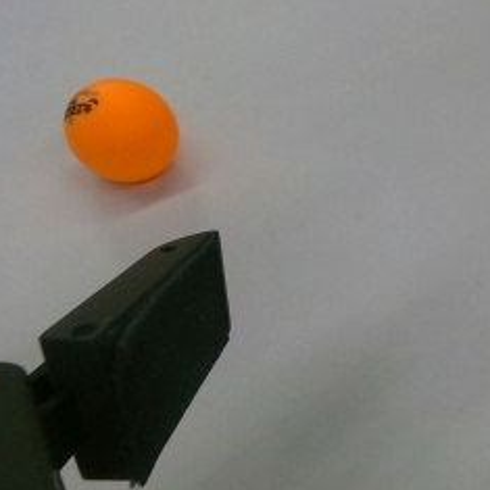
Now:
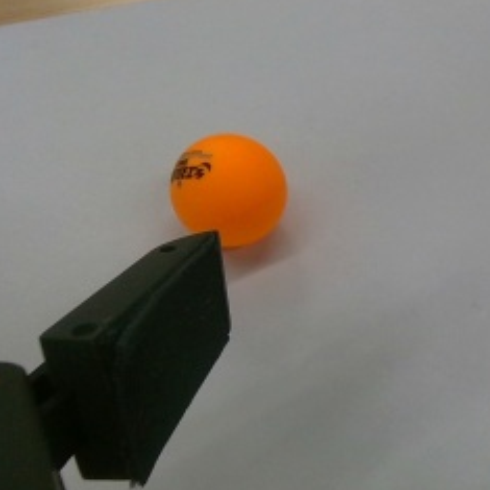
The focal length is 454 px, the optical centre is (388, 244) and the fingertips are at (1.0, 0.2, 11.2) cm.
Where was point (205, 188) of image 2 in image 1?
[96, 123]
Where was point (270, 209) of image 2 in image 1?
[163, 148]
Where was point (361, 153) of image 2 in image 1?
[255, 105]
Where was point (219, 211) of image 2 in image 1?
[114, 148]
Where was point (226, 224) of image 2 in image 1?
[121, 160]
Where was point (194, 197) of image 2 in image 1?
[88, 133]
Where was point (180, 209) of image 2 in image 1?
[74, 145]
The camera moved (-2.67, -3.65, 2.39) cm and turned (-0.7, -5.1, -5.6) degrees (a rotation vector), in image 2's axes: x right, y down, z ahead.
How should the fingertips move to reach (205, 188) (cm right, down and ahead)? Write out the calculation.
Same point in image 1: (96, 123)
Lens distortion: small
With the camera's turn undone = (96, 123) rotated by (0.7, 5.1, 5.6) degrees = (162, 98)
Disparity in y = 98 − 188 = -90 px
Pixels from centre = 98 − 244 = -146 px
Depth = (focal length × move down − pixels from centre × move ahead) / disparity = (454 × (-3.65) − (-146) × 2.39) / (-90) = (-1657.1 − (-348.94)) / (-90) = -1308.16 / (-90) = 14.5 cm
Right of the camera = (x − centre x) × depth / focal length = (205 − 388) × 14.5 / 454 = -5.8 cm
Down from the camera = (y − centre y) × depth / focal length = (188 − 244) × 14.5 / 454 = -1.8 cm
Offset = (right, down, depth) − fingertips = (-5.8, -1.8, 14.5) − (1.0, 0.2, 11.2) = (-6.8, -2.0, 3.3) cm
If I closed now, would that point be between the fingertips? no
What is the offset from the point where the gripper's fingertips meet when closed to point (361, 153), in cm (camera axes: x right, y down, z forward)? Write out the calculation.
Same point in image 1: (255, 105)
Lens distortion: small
With the camera's turn undone = (255, 105) rotated by (0.7, 5.1, 5.6) degrees = (311, 92)
Disparity in y = 92 − 153 = -61 px
Pixels from centre = 92 − 244 = -152 px
Depth = (focal length × move down − pixels from centre × move ahead) / disparity = (454 × (-3.65) − (-152) × 2.39) / (-61) = (-1657.1 − (-363.28)) / (-61) = -1293.82 / (-61) = 21.2 cm
Right of the camera = (x − centre x) × depth / focal length = (361 − 388) × 21.2 / 454 = -1.3 cm
Down from the camera = (y − centre y) × depth / focal length = (153 − 244) × 21.2 / 454 = -4.2 cm
Offset = (right, down, depth) − fingertips = (-1.3, -4.2, 21.2) − (1.0, 0.2, 11.2) = (-2.3, -4.4, 10.0) cm
If I closed now, would that point be between the fingertips? no
